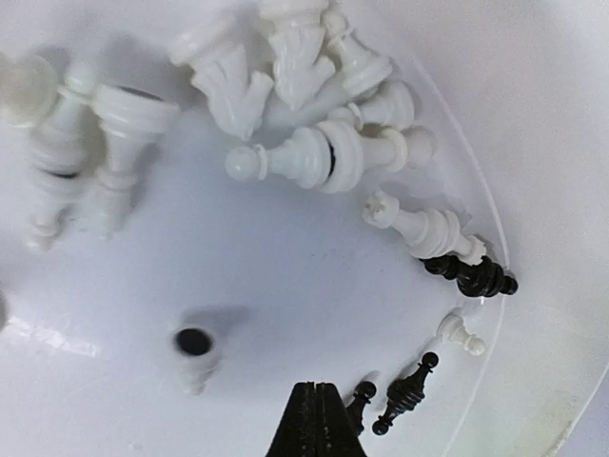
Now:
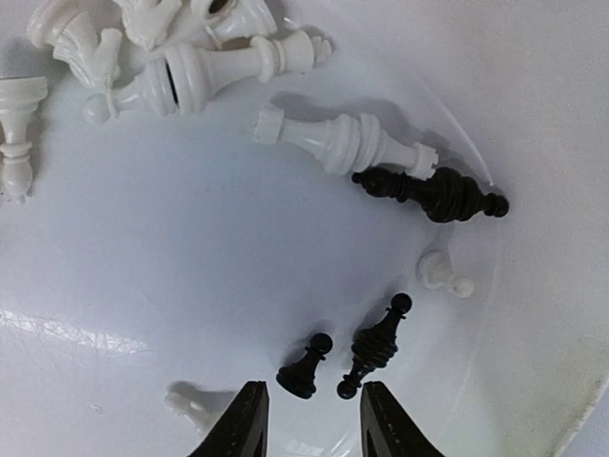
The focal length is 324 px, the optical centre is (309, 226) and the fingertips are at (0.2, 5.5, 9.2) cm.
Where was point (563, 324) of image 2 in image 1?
[544, 378]
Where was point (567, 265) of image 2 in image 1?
[549, 333]
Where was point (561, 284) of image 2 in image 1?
[543, 347]
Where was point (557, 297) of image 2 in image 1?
[539, 357]
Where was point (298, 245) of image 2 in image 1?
[369, 309]
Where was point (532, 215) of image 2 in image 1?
[529, 293]
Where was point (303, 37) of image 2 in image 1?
[426, 138]
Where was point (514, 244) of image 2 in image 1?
[512, 314]
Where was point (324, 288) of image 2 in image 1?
[379, 345]
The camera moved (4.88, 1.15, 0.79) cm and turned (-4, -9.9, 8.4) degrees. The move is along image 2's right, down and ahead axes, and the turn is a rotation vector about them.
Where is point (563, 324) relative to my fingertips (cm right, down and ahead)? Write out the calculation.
In image 1: (544, 378)
Lens distortion: too large to triangulate
Estimated depth ≈ 8.7 cm
Right of the camera ≈ 9.1 cm
Down from the camera ≈ 3.5 cm
Offset = (right, down, depth) - fingertips = (9.1, 3.5, 8.7) - (0.2, 5.5, 9.2) = (8.9, -2.0, -0.5) cm
Would the fingertips close on that exact spot? no
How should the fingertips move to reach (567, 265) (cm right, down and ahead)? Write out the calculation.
In image 1: (549, 333)
Lens distortion: too large to triangulate
Estimated depth ≈ 8.8 cm
Right of the camera ≈ 9.1 cm
Down from the camera ≈ 1.4 cm
Offset = (right, down, depth) - fingertips = (9.1, 1.4, 8.8) - (0.2, 5.5, 9.2) = (8.9, -4.1, -0.4) cm
Would the fingertips close on that exact spot? no
